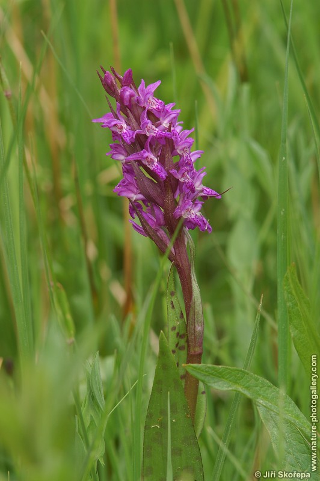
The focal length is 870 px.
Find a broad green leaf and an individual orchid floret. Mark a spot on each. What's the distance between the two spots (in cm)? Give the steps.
Broad green leaf: pixel (197, 333), depth ≈ 32.6 cm
Individual orchid floret: pixel (149, 162), depth ≈ 32.5 cm
Offset across the image ≈ 6.6 cm
Depth offset = 32.6 − 32.5 = 0.1 cm
Straight-line distance = √(offset across the image² + depth offset²) = √(6.6² + 0.1²) = 6.6 cm
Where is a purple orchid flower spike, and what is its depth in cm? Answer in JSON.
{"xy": [157, 180], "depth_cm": 33.6}
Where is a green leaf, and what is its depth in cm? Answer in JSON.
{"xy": [181, 346], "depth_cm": 33.2}
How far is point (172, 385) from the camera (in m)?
0.314
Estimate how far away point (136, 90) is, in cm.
33.4
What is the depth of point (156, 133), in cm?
32.6
